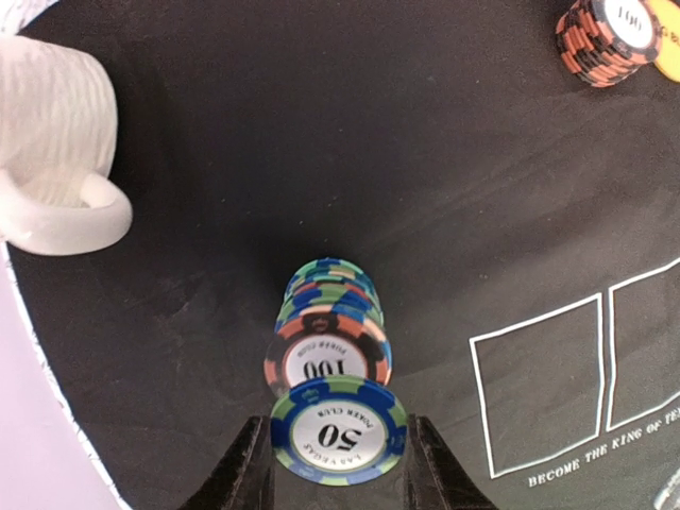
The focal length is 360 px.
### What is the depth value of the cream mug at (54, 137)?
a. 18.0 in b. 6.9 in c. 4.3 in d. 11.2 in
c

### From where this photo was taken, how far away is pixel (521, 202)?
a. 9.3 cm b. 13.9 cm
b

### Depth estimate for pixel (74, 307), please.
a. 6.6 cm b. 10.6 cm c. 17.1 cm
c

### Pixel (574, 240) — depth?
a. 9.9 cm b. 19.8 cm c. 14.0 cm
c

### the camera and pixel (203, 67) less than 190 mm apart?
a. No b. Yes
b

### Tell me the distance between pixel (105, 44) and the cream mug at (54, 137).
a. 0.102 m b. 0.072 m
b

